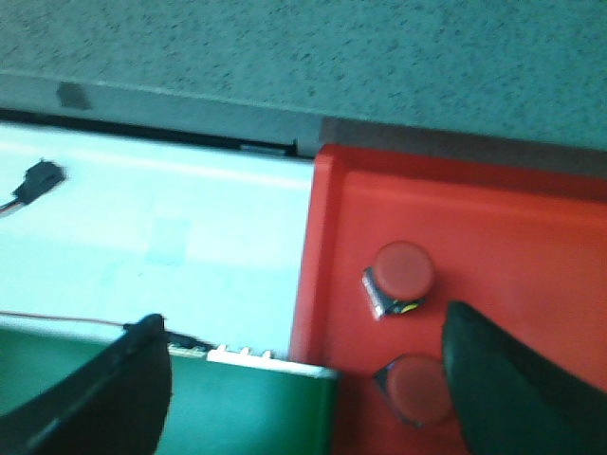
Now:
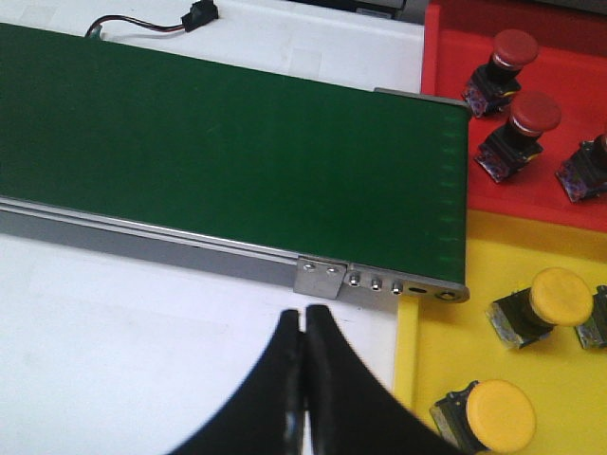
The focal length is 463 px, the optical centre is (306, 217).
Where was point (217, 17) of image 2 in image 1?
[62, 178]
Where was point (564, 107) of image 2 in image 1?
[498, 290]
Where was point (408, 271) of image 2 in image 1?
out of view
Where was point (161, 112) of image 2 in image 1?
out of view
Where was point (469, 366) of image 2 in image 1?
out of view
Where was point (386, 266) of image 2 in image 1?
out of view
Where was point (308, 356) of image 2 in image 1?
on the gripper
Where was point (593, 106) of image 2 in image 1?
[538, 285]
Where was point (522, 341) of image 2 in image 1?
out of view
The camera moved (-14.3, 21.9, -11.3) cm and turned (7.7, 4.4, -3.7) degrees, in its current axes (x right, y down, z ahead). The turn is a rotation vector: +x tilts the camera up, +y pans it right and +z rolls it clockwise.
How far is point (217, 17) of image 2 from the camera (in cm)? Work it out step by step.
In image 1: (62, 178)
Lens distortion: small
Without the rotation = (62, 178) rotated by (-7.7, -4.4, 3.7) degrees = (17, 222)
Shift in y = 222 − 17 = 205 px
Pixels from centre = 222 − 217 = 5 px
Depth = (focal length × move down − pixels from centre × move ahead) / shift = (463 × 21.9 − 5 × (-11.3)) / 205 = (10139.7 − (-56.5)) / 205 = 10196.2 / 205 = 49.7 cm
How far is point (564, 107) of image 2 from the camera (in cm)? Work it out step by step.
In image 1: (498, 290)
Lens distortion: small
Without the rotation = (498, 290) rotated by (-7.7, -4.4, 3.7) degrees = (456, 364)
Shift in y = 364 − 107 = 257 px
Pixels from centre = 364 − 217 = 147 px
Depth = (focal length × move down − pixels from centre × move ahead) / shift = (463 × 21.9 − 147 × (-11.3)) / 257 = (10139.7 − (-1661.1)) / 257 = 11800.8 / 257 = 45.9 cm
